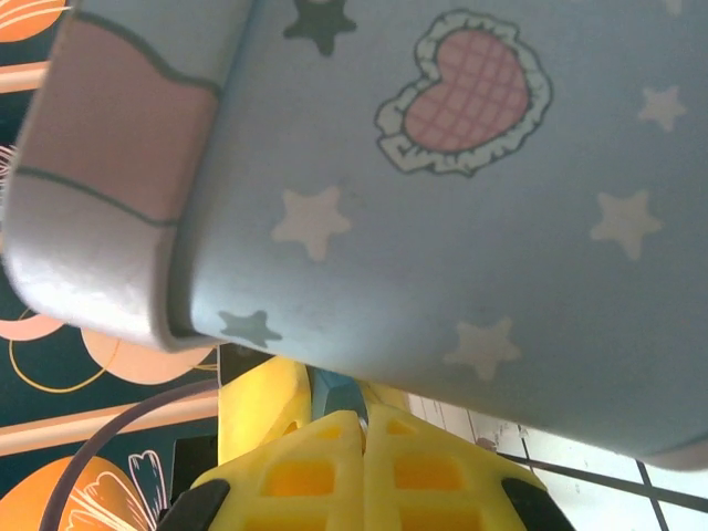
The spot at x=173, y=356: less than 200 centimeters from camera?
Yes
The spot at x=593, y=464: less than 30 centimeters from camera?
Yes
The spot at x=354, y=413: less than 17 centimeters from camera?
Yes
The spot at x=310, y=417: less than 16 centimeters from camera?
Yes
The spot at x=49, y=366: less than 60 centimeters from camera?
No
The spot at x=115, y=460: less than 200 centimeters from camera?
Yes
